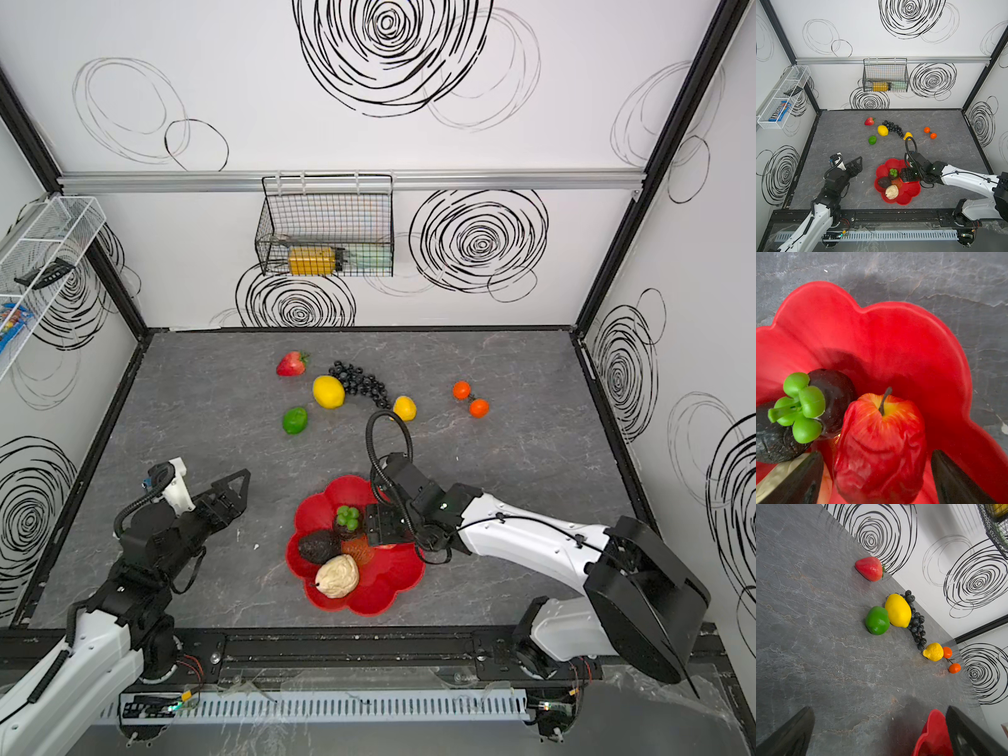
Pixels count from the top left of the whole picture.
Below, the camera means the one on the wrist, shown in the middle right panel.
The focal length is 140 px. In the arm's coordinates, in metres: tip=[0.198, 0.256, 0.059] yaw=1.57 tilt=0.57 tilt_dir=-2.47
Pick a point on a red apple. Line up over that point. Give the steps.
Red apple: pixel (882, 426)
Going straight down, the gripper lands at: (874, 457)
Error right in the picture ~ 0.007 m
Error up in the picture ~ 0.023 m
Picture right, in the arm's axes = (cos(yaw), sin(yaw)) = (cos(1.57), sin(1.57)) = (0.001, 1.000)
Picture up, in the arm's axes = (-sin(yaw), cos(yaw)) = (-1.000, 0.001)
Move = error right * picture right + error up * picture up = 0.007 * (0.001, 1.000) + 0.023 * (-1.000, 0.001) = (-0.023, 0.007) m
Target = tip + move = (0.198, 0.256) + (-0.023, 0.007) = (0.175, 0.263) m
Length of the move = sqrt((-0.023)**2 + 0.007**2) = 0.024 m
Lined up before the move (within 0.02 m)? 0.024 >= 0.02, so no
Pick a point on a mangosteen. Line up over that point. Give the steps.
Mangosteen: pixel (836, 394)
Going straight down, the gripper lands at: (874, 457)
Error right in the picture ~ -0.035 m
Error up in the picture ~ 0.038 m
Picture right, in the arm's axes = (cos(yaw), sin(yaw)) = (cos(1.57), sin(1.57)) = (0.001, 1.000)
Picture up, in the arm's axes = (-sin(yaw), cos(yaw)) = (-1.000, 0.001)
Move = error right * picture right + error up * picture up = -0.035 * (0.001, 1.000) + 0.038 * (-1.000, 0.001) = (-0.038, -0.035) m
Target = tip + move = (0.198, 0.256) + (-0.038, -0.035) = (0.160, 0.221) m
Length of the move = sqrt((-0.038)**2 + (-0.035)**2) = 0.052 m
Lined up before the move (within 0.02 m)? 0.052 >= 0.02, so no
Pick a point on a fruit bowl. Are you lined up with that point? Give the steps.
Fruit bowl: pixel (876, 328)
Going straight down, the gripper lands at: (874, 457)
Error right in the picture ~ -0.002 m
Error up in the picture ~ 0.083 m
Picture right, in the arm's axes = (cos(yaw), sin(yaw)) = (cos(1.57), sin(1.57)) = (0.001, 1.000)
Picture up, in the arm's axes = (-sin(yaw), cos(yaw)) = (-1.000, 0.001)
Move = error right * picture right + error up * picture up = -0.002 * (0.001, 1.000) + 0.083 * (-1.000, 0.001) = (-0.083, -0.002) m
Target = tip + move = (0.198, 0.256) + (-0.083, -0.002) = (0.115, 0.254) m
Length of the move = sqrt((-0.083)**2 + (-0.002)**2) = 0.083 m
Lined up (within 0.02 m)? 0.083 >= 0.02, so no
